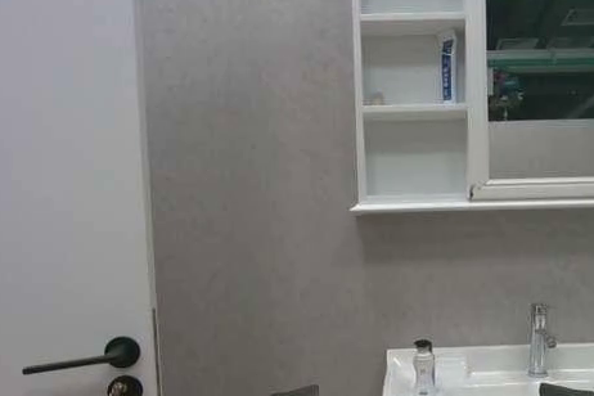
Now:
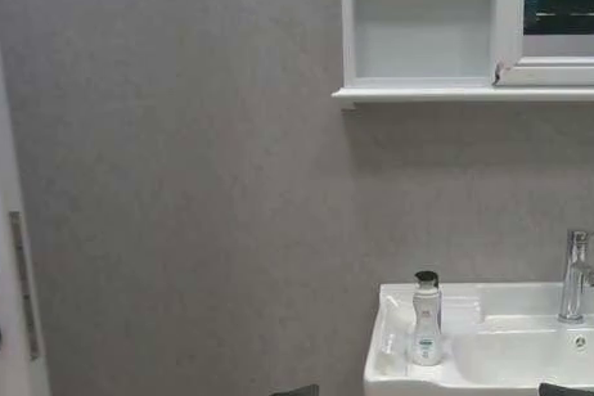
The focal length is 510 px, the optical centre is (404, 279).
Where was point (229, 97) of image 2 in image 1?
[270, 208]
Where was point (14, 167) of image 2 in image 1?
[152, 279]
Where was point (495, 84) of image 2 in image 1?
[470, 199]
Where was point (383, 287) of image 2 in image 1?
[389, 352]
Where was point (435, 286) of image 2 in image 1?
[429, 350]
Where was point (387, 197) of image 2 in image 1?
[391, 281]
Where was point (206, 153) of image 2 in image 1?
[251, 250]
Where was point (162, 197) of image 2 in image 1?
[216, 284]
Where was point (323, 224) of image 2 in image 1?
[341, 303]
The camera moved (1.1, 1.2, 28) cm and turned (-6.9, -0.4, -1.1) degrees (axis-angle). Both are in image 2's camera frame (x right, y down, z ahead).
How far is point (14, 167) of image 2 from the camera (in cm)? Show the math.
Match in image 1: (152, 279)
Lens distortion: small
With the camera's turn undone = (152, 279) rotated by (6.9, 0.4, 1.1) degrees = (155, 213)
Shift in x = 155 − 14 = 141 px
Pixels from centre = 155 − 404 = -249 px
Depth = (focal length × move right − pixels from centre × move ahead) ÷ shift = (510 × 1.1 − (-249) × 28) ÷ 141 = (561 − (-6972)) ÷ 141 = 7533 ÷ 141 = 53.4 cm
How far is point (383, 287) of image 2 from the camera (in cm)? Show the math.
Match in image 1: (389, 352)
Lens distortion: small
With the camera's turn undone = (389, 352) rotated by (6.9, 0.4, 1.1) degrees = (392, 290)
Shift in x = 392 − 383 = 9 px, too small to triangulate
Estimated depth ≈ 101.3 cm
